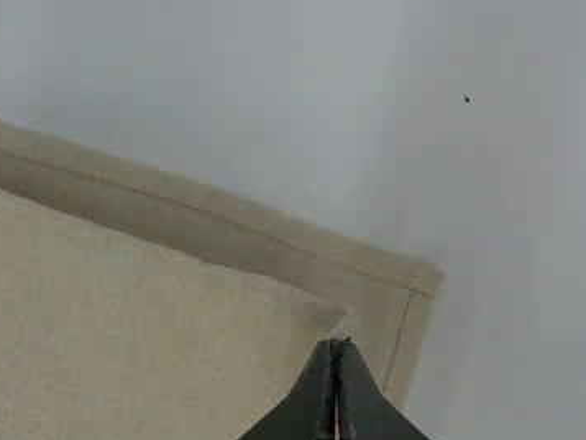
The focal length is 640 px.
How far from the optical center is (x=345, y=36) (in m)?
0.26

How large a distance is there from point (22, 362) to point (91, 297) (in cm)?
2.9

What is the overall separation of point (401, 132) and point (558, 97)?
78 millimetres

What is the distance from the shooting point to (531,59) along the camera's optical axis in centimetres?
27.5

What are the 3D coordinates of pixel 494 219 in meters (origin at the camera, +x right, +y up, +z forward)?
(0.085, 0.000, 0.264)

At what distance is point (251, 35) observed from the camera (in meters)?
0.25

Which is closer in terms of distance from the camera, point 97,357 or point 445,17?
point 97,357

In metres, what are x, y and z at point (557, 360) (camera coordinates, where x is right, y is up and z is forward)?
(0.113, -0.060, 0.264)

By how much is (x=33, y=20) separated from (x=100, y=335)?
11.2 centimetres

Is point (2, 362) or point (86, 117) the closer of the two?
point (2, 362)

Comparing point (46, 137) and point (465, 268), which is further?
point (465, 268)

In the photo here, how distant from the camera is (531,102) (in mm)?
273

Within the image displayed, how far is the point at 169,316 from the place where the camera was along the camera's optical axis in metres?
0.21

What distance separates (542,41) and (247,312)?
0.18 metres

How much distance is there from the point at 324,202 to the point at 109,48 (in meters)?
0.10

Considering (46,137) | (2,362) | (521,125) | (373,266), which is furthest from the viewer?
(521,125)

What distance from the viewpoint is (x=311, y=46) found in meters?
0.25

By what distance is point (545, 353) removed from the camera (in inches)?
10.36

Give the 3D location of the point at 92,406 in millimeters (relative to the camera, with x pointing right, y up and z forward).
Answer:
(-64, -60, 209)

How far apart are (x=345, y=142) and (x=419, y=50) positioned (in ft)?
0.17

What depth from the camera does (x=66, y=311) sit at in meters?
0.21

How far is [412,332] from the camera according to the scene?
0.25 metres

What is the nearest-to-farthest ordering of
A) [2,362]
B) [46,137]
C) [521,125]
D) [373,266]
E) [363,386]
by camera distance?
[363,386]
[2,362]
[46,137]
[373,266]
[521,125]
